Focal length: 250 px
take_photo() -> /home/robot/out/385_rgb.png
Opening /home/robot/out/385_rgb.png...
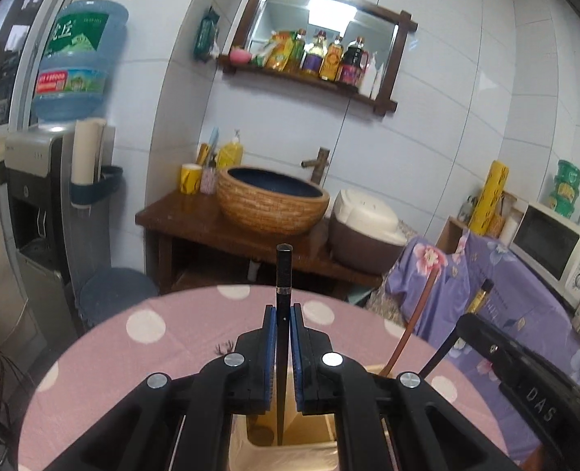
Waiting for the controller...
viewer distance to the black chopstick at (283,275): 107mm
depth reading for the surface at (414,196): 1083mm
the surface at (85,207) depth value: 498mm
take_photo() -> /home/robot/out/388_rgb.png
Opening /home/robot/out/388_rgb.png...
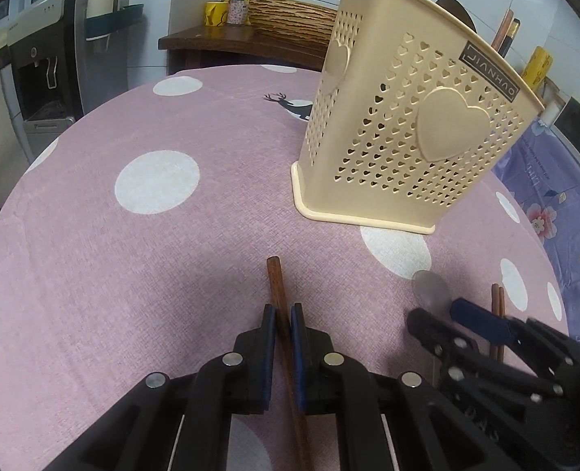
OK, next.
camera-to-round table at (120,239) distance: 129mm
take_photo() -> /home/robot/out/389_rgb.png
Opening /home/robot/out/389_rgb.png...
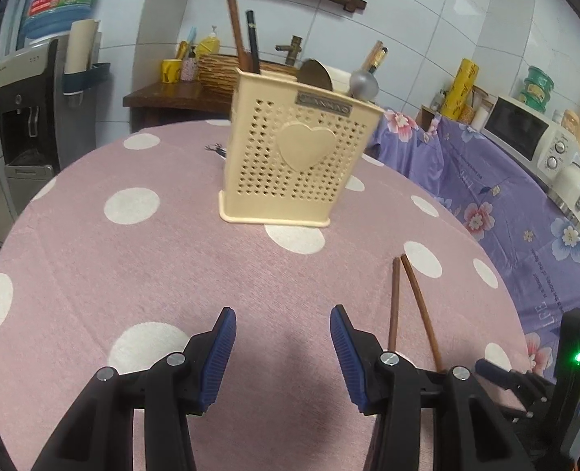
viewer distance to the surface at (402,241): 329mm
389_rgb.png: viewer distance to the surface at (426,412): 148mm
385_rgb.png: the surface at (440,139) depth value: 962mm
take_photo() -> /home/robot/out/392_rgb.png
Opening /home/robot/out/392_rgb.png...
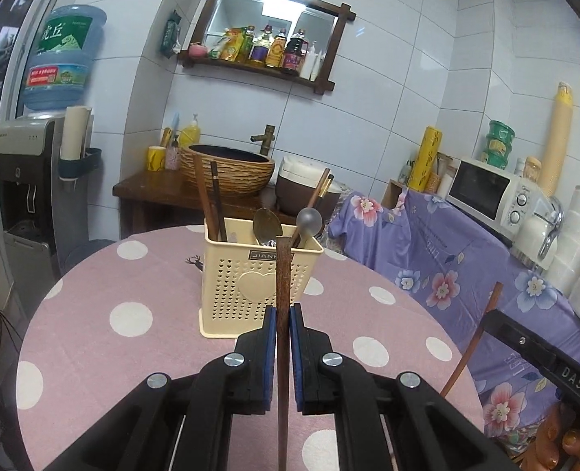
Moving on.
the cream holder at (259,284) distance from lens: 293mm
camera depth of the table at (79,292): 285mm
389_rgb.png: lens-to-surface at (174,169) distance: 315mm
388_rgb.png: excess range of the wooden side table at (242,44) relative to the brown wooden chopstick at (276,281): 361mm
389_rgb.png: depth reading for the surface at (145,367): 128mm
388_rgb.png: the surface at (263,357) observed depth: 76mm
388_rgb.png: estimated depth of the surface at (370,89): 97mm
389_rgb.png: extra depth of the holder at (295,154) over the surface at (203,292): 35mm
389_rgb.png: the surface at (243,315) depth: 183mm
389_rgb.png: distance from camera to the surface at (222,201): 276mm
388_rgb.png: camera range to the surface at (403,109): 104mm
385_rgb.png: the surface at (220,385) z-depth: 65mm
